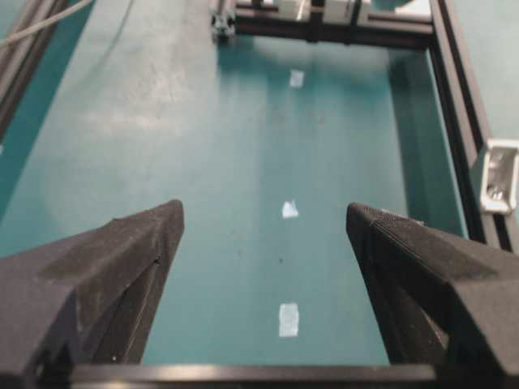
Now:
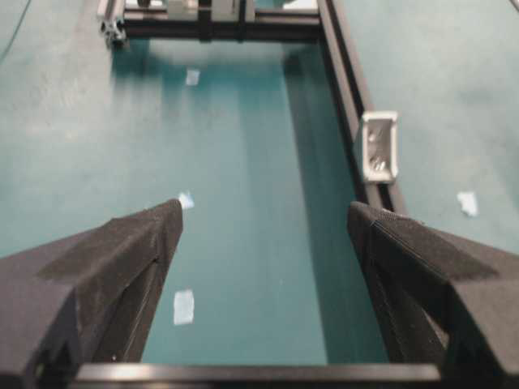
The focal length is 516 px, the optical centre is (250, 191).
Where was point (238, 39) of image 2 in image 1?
[346, 42]
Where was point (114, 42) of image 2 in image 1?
[221, 37]
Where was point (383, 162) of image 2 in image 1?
[501, 191]
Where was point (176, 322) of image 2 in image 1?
[281, 335]
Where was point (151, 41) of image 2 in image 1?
[256, 38]
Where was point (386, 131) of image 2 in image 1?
[508, 160]
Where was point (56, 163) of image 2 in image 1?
[164, 158]
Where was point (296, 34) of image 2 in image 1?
[406, 41]
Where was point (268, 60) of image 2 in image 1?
[373, 66]
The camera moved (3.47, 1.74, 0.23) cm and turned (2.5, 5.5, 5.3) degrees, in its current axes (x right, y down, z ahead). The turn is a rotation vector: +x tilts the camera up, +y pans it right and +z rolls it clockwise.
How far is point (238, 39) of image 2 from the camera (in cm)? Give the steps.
Match in image 1: (346, 42)
Lens distortion: small
With the camera's turn undone = (346, 42) rotated by (-2.5, -5.5, -5.3) degrees = (282, 62)
Shift in x = 282 − 238 = 44 px
Pixels from centre = 282 − 250 = 32 px
Depth = (focal length × move right − pixels from centre × move ahead) ÷ shift = (516 × 3.47 − 32 × 0.23) ÷ 44 = (1790.52 − 7.36) ÷ 44 = 1783.16 ÷ 44 = 40.5 cm
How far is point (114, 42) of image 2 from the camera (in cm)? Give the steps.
Match in image 1: (221, 37)
Lens distortion: small
With the camera's turn undone = (221, 37) rotated by (-2.5, -5.5, -5.3) degrees = (158, 65)
Shift in x = 158 − 114 = 44 px
Pixels from centre = 158 − 250 = -92 px
Depth = (focal length × move right − pixels from centre × move ahead) ÷ shift = (516 × 3.47 − (-92) × 0.23) ÷ 44 = (1790.52 − (-21.16)) ÷ 44 = 1811.68 ÷ 44 = 41.2 cm
